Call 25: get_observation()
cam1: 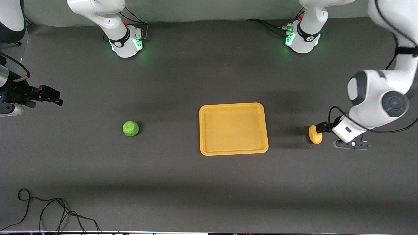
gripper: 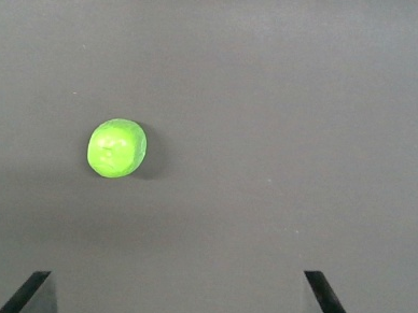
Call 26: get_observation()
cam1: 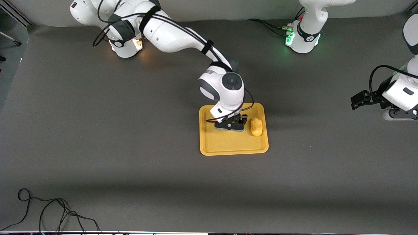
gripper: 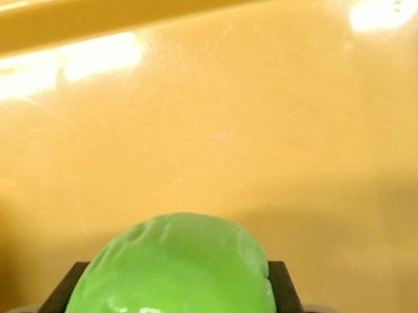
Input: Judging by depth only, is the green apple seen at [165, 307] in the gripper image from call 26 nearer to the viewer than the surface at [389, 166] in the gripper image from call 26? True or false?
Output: true
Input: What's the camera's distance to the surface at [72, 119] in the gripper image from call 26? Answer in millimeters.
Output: 204
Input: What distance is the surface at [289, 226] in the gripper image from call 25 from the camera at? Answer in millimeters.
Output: 602
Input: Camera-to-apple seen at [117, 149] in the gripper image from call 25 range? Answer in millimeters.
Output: 503
